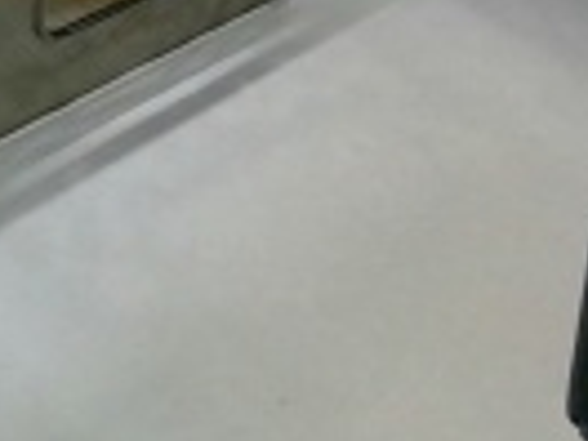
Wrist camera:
Point (559, 171) appears at a camera distance of 31 cm.
Taking depth into account, point (559, 171) and point (153, 336) are 14 cm apart.
Of point (131, 278) and point (309, 24), the lower depth value goes to point (131, 278).
